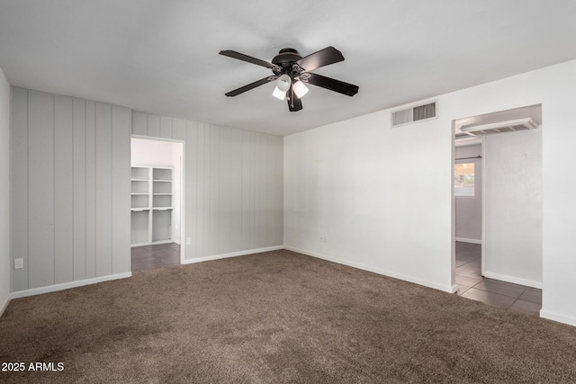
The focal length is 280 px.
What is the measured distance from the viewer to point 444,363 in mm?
2115

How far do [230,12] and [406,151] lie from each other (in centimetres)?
311

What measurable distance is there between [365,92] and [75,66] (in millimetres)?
3262

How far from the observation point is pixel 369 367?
2074mm

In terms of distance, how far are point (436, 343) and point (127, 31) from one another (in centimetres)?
362

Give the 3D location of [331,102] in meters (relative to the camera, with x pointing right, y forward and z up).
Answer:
(0.62, 4.02, 1.28)

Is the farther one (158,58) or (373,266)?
(373,266)

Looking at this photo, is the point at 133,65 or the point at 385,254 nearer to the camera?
the point at 133,65

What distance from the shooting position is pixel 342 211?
16.8 ft

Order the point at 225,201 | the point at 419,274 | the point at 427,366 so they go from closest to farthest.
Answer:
1. the point at 427,366
2. the point at 419,274
3. the point at 225,201

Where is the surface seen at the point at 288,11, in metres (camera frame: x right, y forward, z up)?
(0.00, 1.99, 1.28)

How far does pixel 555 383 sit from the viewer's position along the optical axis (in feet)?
6.29

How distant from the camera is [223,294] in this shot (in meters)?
3.60

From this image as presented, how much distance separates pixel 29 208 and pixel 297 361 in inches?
151

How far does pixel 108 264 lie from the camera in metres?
4.15

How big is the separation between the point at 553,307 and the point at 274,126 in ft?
15.3

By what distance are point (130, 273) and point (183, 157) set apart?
2.09 meters

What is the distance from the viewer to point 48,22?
2127mm

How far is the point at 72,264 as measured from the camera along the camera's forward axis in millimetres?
3867

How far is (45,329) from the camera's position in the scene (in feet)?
8.75

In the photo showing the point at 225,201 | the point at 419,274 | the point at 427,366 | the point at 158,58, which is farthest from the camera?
the point at 225,201

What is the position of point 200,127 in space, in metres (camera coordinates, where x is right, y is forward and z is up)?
(-1.64, 5.26, 1.21)
